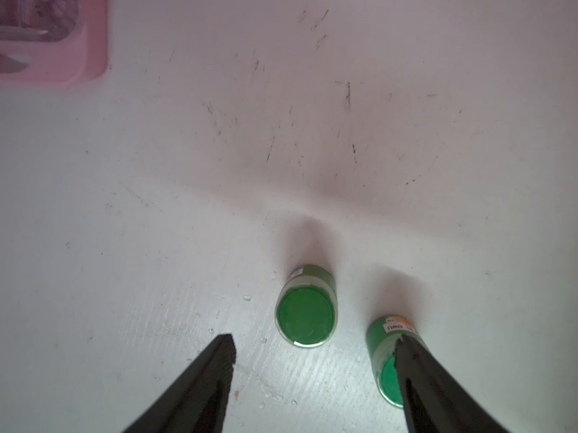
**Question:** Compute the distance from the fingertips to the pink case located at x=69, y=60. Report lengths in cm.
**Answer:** It measures 20.3 centimeters.

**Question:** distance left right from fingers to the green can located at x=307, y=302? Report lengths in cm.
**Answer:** Probably 0.3 centimeters left.

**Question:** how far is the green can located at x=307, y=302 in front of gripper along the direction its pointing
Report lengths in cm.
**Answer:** The green can located at x=307, y=302 is 3.2 centimeters ahead.

